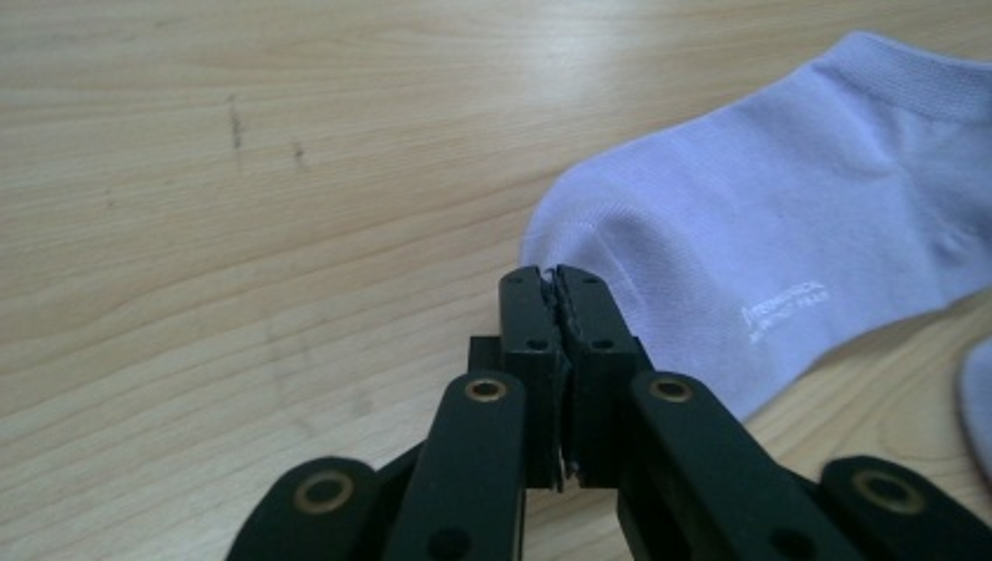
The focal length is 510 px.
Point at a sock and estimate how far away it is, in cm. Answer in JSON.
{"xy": [780, 227], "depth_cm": 15.6}
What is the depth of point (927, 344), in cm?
17.7
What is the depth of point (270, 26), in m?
0.226
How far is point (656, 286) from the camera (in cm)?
12.4
